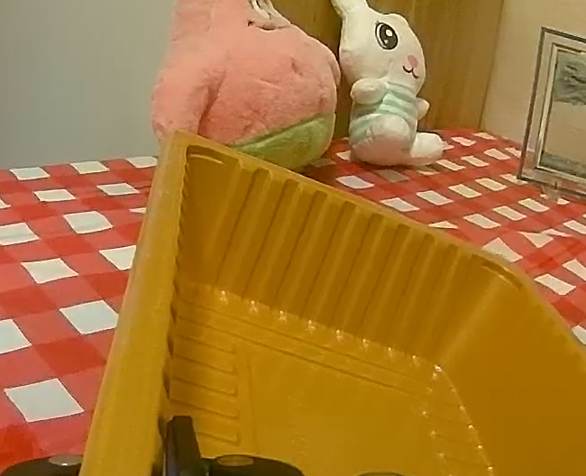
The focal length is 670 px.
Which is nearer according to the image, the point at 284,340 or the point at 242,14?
the point at 284,340

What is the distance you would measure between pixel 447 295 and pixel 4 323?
23.0 cm

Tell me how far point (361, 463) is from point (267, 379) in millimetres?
55

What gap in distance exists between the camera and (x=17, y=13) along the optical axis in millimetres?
937

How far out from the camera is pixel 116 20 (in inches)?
27.65

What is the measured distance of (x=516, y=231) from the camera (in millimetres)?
565

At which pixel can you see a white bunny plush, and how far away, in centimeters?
(380,83), 63.2 centimeters

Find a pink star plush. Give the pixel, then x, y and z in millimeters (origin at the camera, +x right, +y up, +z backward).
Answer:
[244,56], at (-33, 137, -495)

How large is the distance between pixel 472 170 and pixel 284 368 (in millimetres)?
501

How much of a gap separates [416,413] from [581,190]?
1.621 ft

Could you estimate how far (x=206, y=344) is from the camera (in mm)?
283

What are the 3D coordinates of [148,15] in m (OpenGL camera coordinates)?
(-0.140, 0.227, -0.647)

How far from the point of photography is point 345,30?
63.8cm

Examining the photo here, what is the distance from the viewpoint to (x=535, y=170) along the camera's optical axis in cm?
71.1

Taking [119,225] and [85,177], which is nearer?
[119,225]

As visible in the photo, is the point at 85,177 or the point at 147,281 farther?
the point at 85,177

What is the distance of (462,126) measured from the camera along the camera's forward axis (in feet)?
3.000

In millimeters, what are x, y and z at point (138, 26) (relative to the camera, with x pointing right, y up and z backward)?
(-155, 223, -668)

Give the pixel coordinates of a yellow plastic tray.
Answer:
(353, 343)

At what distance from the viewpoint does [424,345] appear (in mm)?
357
